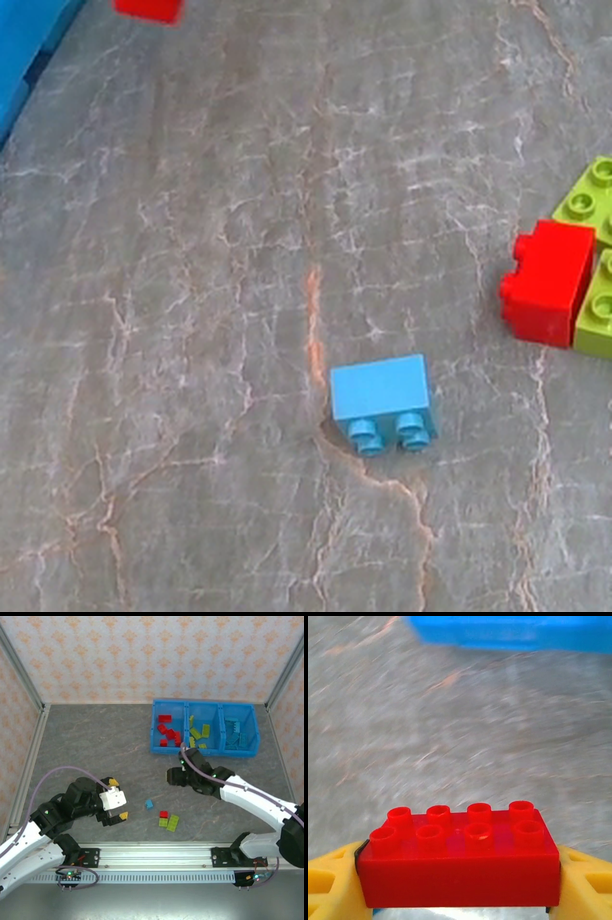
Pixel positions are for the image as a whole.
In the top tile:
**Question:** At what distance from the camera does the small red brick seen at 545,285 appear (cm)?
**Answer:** roughly 25 cm

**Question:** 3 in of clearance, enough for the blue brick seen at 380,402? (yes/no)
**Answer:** yes

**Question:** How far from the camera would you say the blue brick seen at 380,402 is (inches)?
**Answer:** roughly 10 in

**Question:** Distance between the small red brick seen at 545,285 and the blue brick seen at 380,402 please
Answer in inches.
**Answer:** roughly 3 in

